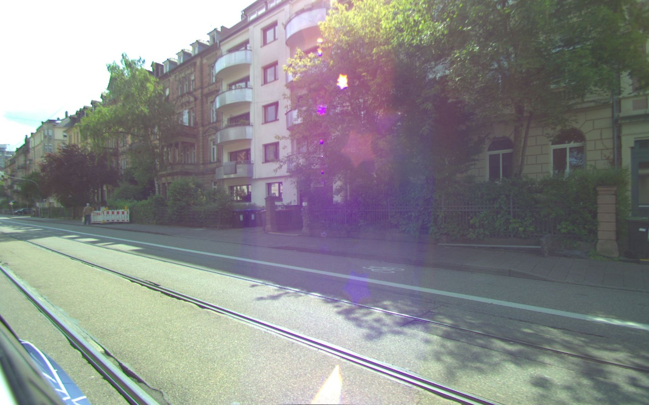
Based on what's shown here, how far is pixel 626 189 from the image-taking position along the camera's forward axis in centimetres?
829

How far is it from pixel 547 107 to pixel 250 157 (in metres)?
21.5

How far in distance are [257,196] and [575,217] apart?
21.1 metres

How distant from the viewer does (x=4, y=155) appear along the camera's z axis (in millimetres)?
45000

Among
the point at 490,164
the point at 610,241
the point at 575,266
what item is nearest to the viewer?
the point at 575,266

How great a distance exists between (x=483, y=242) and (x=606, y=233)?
9.26 ft

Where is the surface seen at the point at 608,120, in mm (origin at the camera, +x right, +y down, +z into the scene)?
(10797, -2947, 12598)

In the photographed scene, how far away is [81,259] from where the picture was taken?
9.53 metres

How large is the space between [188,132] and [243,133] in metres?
8.95

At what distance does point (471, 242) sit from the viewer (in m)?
10.3

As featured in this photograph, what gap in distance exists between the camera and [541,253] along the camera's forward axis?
877 cm

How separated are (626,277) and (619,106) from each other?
9170 millimetres

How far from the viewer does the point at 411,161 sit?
1176 centimetres

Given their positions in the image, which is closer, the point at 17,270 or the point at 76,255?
the point at 17,270

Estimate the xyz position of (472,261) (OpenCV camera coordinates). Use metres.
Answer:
(3.68, 1.40, 8.10)

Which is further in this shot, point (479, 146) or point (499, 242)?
point (479, 146)

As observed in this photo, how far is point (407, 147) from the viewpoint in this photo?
1145cm

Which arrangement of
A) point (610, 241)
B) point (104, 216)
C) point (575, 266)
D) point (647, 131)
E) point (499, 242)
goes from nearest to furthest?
point (575, 266) → point (610, 241) → point (499, 242) → point (647, 131) → point (104, 216)

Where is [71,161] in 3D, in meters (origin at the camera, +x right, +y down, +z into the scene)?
(-28.52, -4.41, 38.77)

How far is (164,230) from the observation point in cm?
2086

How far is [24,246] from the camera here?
511 inches

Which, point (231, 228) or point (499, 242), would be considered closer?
point (499, 242)

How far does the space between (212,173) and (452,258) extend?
2566 centimetres
